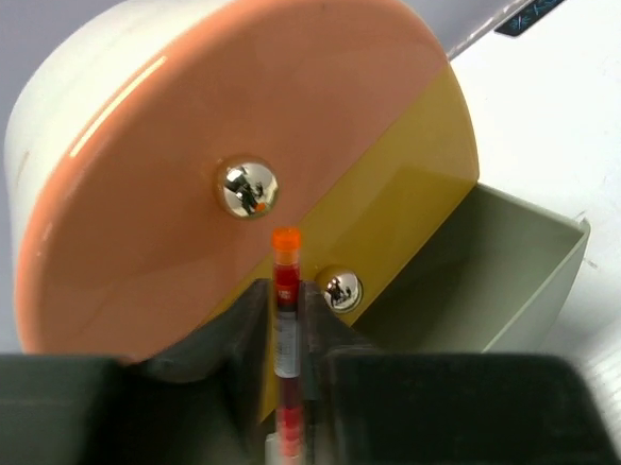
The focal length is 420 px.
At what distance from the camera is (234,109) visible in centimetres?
13.8

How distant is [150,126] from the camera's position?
127 mm

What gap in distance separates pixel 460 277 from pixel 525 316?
38 mm

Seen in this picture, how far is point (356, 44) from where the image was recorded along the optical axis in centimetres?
15.5

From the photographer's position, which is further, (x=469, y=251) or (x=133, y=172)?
(x=469, y=251)

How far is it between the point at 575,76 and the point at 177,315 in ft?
1.30

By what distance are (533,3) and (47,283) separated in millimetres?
533

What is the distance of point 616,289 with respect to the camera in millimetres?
262

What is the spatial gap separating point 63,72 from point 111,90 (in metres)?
0.09

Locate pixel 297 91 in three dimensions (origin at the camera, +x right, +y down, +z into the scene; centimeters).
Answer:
(-0.5, -5.0, 14.8)

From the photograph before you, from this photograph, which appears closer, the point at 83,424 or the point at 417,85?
the point at 83,424

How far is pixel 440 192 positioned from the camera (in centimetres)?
22.0

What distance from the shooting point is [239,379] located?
0.255ft

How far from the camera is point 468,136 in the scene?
21.8 centimetres

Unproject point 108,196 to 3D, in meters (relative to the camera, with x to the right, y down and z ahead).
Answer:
(-0.062, -0.011, 0.127)

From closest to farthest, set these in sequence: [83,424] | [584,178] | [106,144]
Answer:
1. [83,424]
2. [106,144]
3. [584,178]

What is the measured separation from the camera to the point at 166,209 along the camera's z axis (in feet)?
0.45

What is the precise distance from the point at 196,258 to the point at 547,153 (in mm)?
310

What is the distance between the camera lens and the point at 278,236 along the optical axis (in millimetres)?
140

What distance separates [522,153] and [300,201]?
26.5cm

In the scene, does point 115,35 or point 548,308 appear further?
point 548,308

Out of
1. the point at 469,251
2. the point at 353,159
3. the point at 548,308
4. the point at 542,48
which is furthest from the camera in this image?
the point at 542,48

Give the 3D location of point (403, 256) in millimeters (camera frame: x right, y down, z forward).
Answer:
(49, 13, 220)
